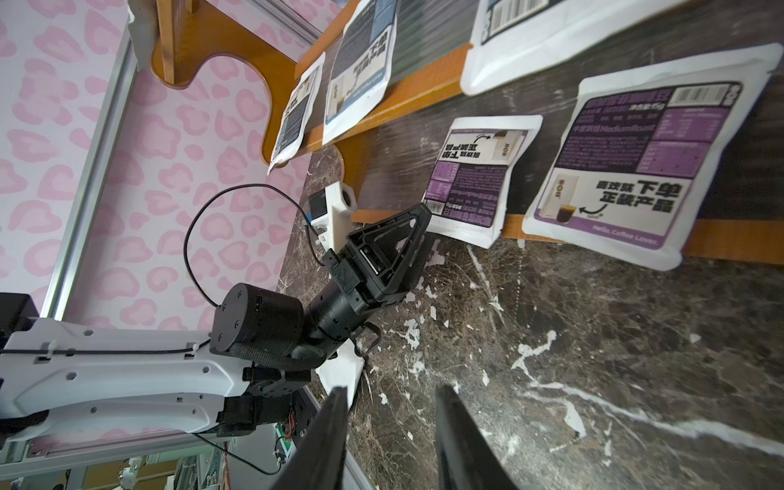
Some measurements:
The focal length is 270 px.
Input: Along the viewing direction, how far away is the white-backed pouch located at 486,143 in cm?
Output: Estimated at 26.7cm.
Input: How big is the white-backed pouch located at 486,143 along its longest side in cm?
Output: Best guess, 12.0cm.
